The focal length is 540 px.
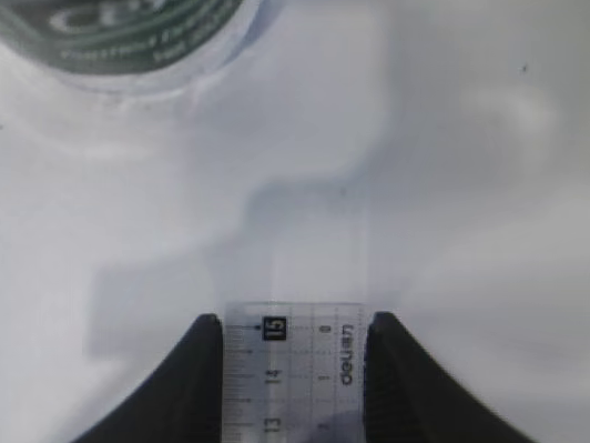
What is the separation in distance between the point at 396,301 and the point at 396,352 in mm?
40

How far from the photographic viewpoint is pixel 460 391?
8.6 centimetres

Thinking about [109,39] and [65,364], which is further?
[65,364]

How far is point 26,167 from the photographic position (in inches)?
5.15

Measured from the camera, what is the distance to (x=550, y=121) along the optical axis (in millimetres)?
137

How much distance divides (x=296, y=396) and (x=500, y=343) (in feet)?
0.174

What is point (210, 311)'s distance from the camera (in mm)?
134

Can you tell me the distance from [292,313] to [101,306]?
46 millimetres

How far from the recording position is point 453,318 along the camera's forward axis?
0.449 feet

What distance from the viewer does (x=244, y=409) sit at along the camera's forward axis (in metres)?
0.131

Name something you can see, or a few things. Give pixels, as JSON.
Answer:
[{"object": "clear ruler", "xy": [292, 399]}]

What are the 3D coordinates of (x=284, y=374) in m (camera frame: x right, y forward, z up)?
(-0.003, 0.132, -0.037)

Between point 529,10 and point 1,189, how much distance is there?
0.445 feet

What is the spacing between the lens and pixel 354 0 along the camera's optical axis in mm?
133

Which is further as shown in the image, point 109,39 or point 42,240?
point 42,240

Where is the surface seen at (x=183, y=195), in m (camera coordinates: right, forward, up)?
(-0.027, 0.133, 0.006)

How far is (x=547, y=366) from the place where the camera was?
139 mm
